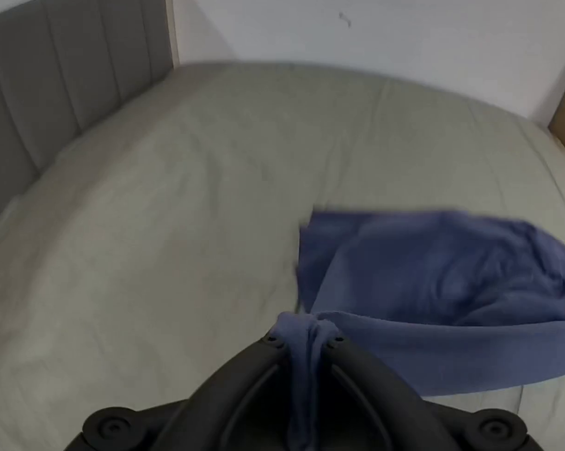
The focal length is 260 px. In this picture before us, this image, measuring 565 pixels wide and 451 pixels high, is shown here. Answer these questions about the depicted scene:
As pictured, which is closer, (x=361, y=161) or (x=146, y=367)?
(x=146, y=367)

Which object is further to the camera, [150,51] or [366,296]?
[150,51]

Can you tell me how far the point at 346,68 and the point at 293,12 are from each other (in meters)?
0.25

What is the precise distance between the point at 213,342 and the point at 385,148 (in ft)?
1.27

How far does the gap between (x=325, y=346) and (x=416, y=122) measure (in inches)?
21.97

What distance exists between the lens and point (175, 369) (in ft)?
0.63

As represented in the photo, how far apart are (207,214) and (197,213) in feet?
0.04

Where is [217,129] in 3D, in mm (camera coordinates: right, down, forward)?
(-119, -170, 441)

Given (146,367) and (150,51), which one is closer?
(146,367)

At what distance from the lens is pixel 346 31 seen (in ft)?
2.15

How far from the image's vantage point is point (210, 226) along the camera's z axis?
0.967ft

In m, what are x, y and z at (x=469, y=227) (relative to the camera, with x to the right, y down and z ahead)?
(0.221, 0.005, 0.260)

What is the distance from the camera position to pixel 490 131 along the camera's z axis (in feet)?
1.67

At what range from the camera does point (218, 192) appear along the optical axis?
333 mm

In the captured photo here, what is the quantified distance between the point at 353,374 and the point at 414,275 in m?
0.19

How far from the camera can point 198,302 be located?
0.766 ft

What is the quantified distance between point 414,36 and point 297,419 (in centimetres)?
94.3

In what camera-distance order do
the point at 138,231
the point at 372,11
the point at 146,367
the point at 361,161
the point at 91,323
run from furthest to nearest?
1. the point at 372,11
2. the point at 361,161
3. the point at 138,231
4. the point at 91,323
5. the point at 146,367

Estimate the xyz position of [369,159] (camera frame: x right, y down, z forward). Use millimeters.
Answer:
(134, -102, 385)

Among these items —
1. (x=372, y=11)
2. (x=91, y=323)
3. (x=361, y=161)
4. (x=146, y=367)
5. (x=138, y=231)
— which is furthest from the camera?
(x=372, y=11)

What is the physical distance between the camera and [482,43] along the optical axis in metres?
0.55

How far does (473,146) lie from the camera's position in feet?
1.46

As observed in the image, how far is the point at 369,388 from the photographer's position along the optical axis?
0.205 feet
